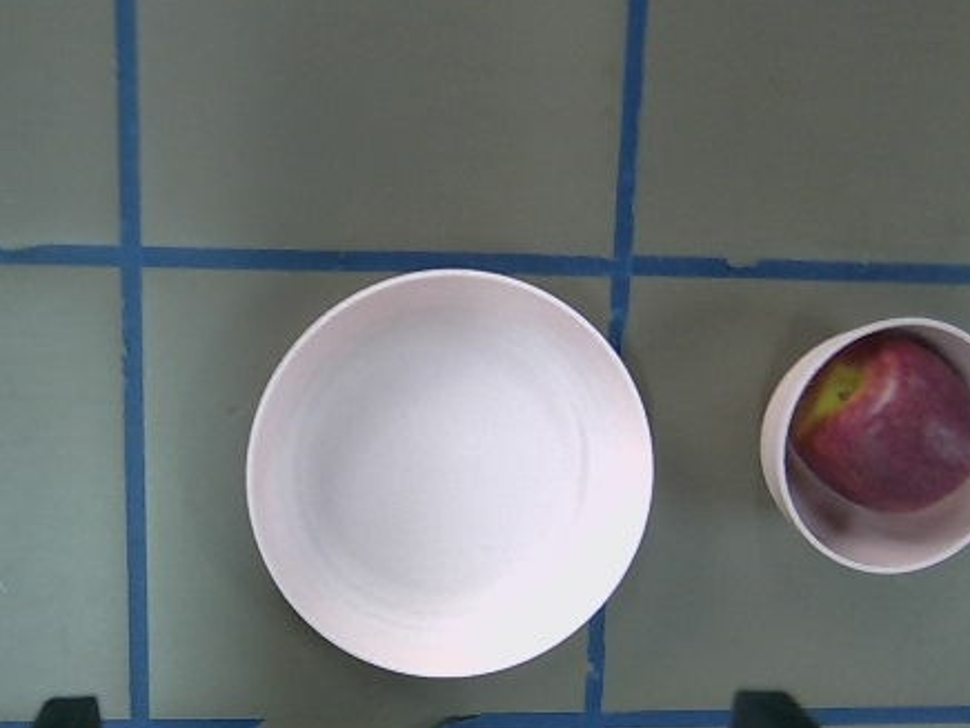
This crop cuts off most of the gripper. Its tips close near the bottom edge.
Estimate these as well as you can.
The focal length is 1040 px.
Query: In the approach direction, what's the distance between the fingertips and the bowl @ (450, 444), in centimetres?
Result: 36.3 cm
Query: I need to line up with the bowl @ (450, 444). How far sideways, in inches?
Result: right: 1.4 in
